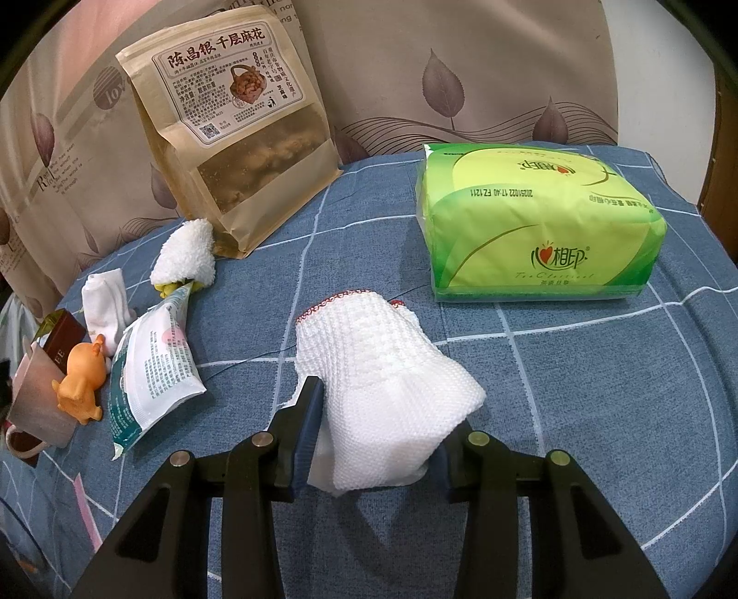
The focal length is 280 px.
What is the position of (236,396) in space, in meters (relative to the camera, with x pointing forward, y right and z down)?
(0.143, -0.073, 0.047)

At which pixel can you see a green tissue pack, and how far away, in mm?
(535, 221), 104 mm

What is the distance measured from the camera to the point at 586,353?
0.368ft

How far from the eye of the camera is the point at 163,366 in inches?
5.15

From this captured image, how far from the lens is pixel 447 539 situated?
80 millimetres

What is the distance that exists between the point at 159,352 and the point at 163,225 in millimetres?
403

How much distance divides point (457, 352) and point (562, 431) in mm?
64

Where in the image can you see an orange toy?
[81,373]

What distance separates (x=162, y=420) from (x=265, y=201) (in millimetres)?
201

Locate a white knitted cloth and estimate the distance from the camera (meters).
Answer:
(383, 369), 0.102 meters

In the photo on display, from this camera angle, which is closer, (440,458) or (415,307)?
(440,458)

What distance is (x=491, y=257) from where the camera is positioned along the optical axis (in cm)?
12.1

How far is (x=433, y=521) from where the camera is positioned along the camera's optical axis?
0.281ft

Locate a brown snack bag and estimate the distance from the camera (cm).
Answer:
[231,134], 18.5 cm

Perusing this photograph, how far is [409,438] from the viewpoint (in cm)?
8.3

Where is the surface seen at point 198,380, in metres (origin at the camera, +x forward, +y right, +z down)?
(0.132, -0.092, 0.037)

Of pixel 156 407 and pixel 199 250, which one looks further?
pixel 199 250

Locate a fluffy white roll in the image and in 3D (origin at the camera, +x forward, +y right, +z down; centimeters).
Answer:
[187, 254], at (19.1, -14.4, -4.7)

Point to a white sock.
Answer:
(104, 300)

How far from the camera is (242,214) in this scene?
22.1 cm

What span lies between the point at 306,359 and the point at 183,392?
2.88 inches

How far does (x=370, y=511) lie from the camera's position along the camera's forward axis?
0.306 ft

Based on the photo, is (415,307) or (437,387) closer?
(437,387)
